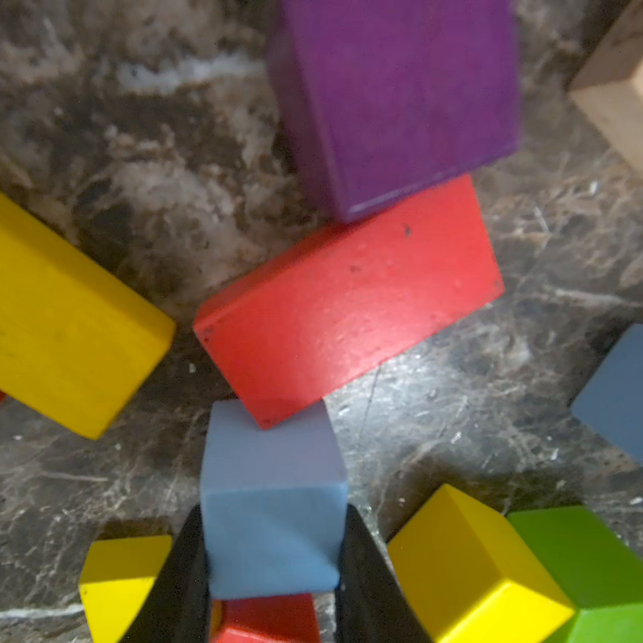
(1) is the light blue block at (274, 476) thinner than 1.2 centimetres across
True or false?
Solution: False
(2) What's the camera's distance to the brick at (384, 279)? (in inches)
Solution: Approx. 2.9 inches
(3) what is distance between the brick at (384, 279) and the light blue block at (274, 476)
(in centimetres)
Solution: Approx. 4.4 centimetres
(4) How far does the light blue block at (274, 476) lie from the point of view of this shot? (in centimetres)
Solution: Approx. 7.5 centimetres
